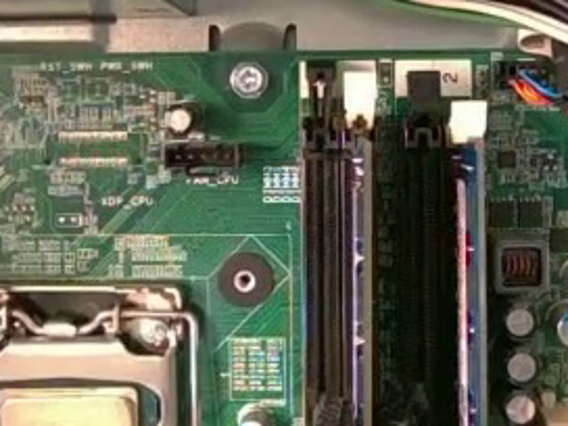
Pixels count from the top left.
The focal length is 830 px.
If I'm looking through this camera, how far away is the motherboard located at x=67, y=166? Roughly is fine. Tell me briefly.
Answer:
About 18cm from the camera.
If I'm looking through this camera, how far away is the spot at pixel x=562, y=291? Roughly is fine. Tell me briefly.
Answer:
About 17cm from the camera.
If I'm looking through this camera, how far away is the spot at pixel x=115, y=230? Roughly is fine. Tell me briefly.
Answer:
About 18cm from the camera.
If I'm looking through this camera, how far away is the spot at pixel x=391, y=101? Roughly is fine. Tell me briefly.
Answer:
About 16cm from the camera.
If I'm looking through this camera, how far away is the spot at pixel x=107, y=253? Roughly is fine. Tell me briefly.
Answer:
About 18cm from the camera.
